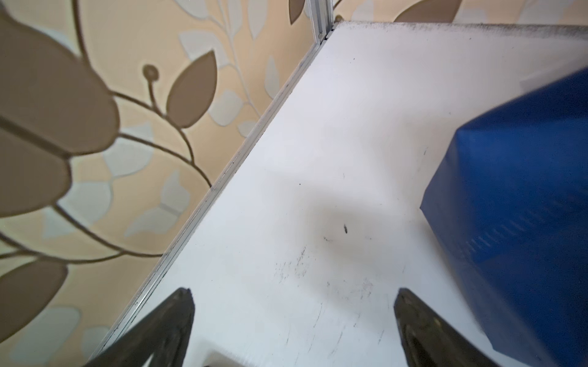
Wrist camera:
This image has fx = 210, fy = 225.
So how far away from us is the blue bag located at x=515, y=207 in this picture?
3.8 in
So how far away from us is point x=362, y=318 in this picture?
7.4 in
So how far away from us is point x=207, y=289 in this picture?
9.4 in
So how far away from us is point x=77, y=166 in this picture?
8.0 in
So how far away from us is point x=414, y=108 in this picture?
10.9 in
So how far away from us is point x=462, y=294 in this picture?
7.0 in
